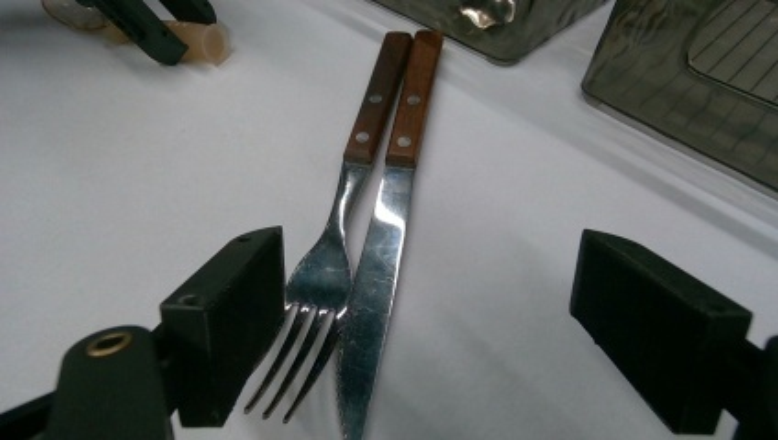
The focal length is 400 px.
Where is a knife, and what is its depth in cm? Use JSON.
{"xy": [367, 308], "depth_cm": 13.4}
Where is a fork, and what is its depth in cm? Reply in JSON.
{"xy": [320, 279], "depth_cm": 14.0}
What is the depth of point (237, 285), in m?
0.070
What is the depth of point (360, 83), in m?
0.210
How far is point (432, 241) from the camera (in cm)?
15.1
